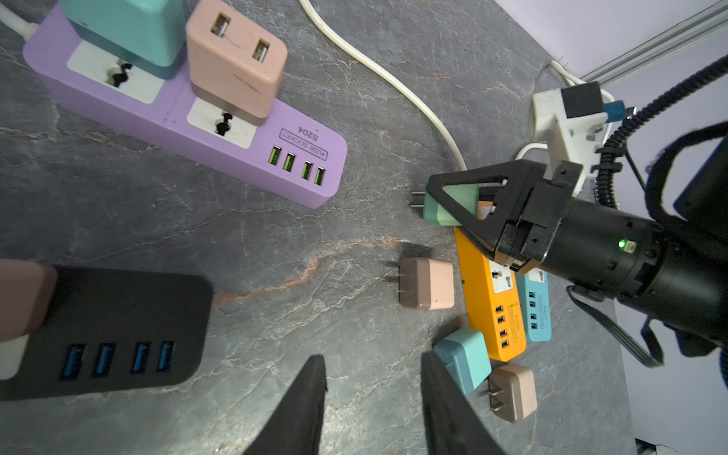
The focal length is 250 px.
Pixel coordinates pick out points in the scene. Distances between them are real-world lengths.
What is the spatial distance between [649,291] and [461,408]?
169mm

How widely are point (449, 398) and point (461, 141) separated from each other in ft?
0.988

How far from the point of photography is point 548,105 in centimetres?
20.6

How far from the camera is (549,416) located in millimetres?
321

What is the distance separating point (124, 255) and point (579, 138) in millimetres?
315

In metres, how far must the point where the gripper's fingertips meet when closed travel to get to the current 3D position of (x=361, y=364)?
0.123

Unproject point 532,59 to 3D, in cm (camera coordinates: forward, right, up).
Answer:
(47.1, 30.1, 28.3)

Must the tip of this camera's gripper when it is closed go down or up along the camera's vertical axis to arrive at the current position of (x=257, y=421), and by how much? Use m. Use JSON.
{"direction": "down", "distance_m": 0.067}

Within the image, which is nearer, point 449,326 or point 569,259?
point 569,259

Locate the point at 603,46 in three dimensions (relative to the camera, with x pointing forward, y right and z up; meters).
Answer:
(0.544, 0.501, 0.352)

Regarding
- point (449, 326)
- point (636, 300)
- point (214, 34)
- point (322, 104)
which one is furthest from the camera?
point (449, 326)

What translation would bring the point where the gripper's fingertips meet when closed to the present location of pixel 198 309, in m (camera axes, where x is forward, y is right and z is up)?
(0.038, -0.087, 0.010)

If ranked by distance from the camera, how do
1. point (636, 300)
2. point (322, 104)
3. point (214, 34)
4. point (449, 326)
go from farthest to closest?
1. point (449, 326)
2. point (322, 104)
3. point (636, 300)
4. point (214, 34)

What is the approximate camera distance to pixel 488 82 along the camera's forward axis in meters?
0.377

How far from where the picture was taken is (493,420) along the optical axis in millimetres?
270

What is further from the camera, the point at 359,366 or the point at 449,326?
the point at 449,326

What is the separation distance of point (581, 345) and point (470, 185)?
0.359 m

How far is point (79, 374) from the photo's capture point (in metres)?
0.108

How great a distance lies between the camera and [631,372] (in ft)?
1.597

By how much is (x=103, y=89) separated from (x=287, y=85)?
115mm

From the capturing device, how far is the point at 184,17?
0.404 feet

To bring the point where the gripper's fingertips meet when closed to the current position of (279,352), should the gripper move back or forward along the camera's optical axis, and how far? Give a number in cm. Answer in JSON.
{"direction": "forward", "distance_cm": 8.1}

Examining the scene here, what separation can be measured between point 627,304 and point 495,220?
0.306 ft

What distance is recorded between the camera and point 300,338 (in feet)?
0.604

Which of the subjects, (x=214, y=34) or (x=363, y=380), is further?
(x=363, y=380)

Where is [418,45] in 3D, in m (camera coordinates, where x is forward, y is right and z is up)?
(0.306, 0.059, 0.199)

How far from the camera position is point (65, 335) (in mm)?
107
